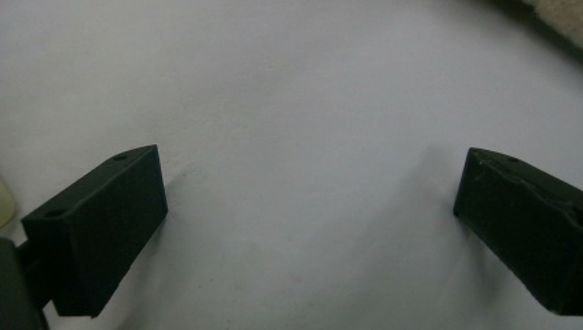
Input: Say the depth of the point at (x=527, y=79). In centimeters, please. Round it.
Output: 12 cm
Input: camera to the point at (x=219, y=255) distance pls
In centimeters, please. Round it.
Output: 9 cm
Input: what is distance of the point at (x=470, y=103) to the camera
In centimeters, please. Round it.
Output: 12 cm
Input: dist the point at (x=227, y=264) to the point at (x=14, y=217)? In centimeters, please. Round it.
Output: 7 cm
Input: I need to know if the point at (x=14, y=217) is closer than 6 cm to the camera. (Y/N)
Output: N
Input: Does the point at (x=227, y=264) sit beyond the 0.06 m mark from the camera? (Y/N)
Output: Y
